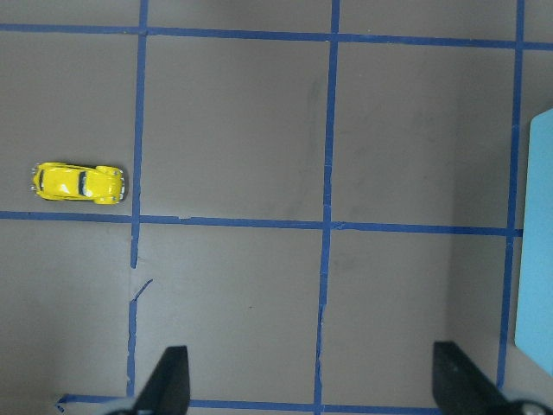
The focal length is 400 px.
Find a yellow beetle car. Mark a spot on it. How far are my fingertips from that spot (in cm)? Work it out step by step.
Where the fingertips would meet: pixel (308, 355), depth: about 16.0 cm
Yellow beetle car: pixel (56, 181), depth: about 49.1 cm
Ahead = object depth - fingertip depth = 49.1 - 16.0 = 33.1 cm
Right of the fingertips: about -28.8 cm
Down from the fingertips: about -8.9 cm
Distance = sqrt(ahead^2 + right^2 + down^2) = sqrt(33.1^2 + (-28.8)^2 + (-8.9)^2) = 44.8 cm
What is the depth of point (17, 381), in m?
0.522
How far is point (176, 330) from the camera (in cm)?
52.0
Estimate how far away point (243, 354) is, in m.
0.522
